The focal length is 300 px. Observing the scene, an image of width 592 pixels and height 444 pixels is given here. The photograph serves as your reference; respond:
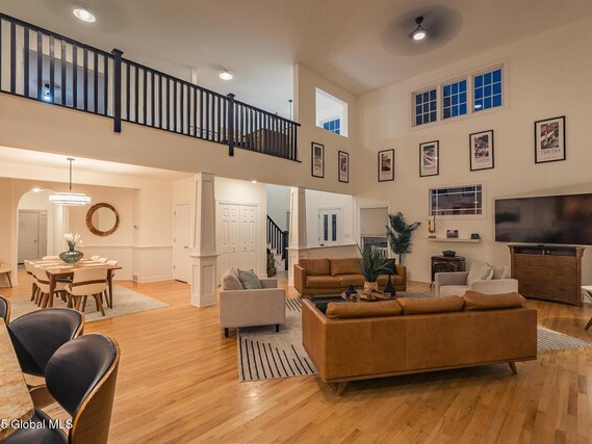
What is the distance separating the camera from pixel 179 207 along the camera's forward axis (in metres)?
7.76

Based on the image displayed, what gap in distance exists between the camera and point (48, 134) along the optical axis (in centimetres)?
376

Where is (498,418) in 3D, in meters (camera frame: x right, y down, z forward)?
(1.54, 1.49, 2.21)

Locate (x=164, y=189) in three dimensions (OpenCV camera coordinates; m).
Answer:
(-3.52, -0.87, 8.05)

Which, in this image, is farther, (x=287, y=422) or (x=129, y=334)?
(x=129, y=334)

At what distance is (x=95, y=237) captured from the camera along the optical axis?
7.96 meters

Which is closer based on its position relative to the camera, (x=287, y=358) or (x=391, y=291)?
(x=287, y=358)

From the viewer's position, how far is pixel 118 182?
7177 mm

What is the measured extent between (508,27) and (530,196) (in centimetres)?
335

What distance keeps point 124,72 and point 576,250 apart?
30.9 ft

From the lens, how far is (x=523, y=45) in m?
6.09

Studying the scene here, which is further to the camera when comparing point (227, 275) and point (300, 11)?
point (300, 11)

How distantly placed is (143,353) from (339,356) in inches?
92.0

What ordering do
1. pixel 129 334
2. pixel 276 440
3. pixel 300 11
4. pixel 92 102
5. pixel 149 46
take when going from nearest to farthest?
1. pixel 276 440
2. pixel 129 334
3. pixel 300 11
4. pixel 149 46
5. pixel 92 102

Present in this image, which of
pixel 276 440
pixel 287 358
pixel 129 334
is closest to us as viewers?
pixel 276 440

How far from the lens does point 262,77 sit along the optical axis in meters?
7.57

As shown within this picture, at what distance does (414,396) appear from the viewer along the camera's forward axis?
2.51 metres

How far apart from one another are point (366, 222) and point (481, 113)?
12.7 ft

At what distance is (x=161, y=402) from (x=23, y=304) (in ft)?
15.8

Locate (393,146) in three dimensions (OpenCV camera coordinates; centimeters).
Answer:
(270, -209, 811)

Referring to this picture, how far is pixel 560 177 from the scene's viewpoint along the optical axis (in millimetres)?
5660

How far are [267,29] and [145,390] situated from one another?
603 cm

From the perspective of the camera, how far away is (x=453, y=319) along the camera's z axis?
264 cm
